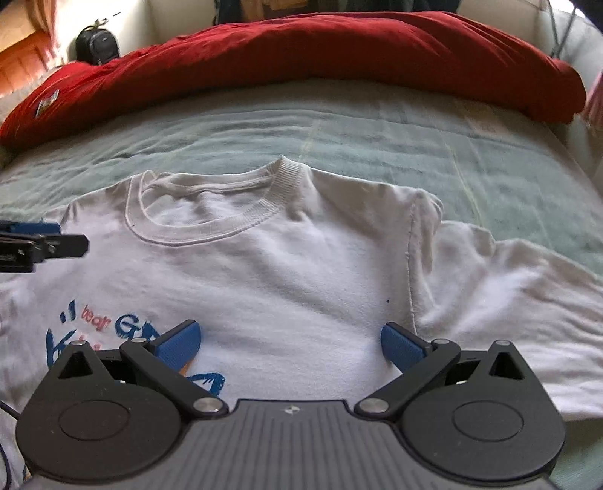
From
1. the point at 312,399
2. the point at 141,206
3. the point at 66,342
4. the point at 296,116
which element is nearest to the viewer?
the point at 312,399

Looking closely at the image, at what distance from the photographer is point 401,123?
0.292m

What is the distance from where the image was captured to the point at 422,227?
0.169 meters

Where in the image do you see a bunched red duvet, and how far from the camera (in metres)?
[320,57], 0.363 metres

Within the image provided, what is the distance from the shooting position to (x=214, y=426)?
50mm

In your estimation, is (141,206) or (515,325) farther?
(141,206)

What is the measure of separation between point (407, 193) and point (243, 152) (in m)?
0.168

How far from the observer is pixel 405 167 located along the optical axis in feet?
0.769

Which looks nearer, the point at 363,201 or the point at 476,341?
the point at 476,341

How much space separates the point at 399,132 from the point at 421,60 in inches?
7.86

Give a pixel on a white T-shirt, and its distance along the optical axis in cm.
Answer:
[302, 271], 16.6 cm

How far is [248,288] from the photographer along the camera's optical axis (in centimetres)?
16.1

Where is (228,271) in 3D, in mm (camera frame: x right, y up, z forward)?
(-39, -7, 169)

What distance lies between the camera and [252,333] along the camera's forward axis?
14.4cm

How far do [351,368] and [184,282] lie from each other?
11.0 centimetres

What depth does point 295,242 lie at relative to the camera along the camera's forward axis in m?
0.181

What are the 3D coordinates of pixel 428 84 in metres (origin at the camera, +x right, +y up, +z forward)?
(0.225, 0.287, 0.358)

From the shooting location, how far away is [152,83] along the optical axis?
16.33 inches

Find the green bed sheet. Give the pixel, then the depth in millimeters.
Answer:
(377, 140), 268 millimeters

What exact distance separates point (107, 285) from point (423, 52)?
510mm
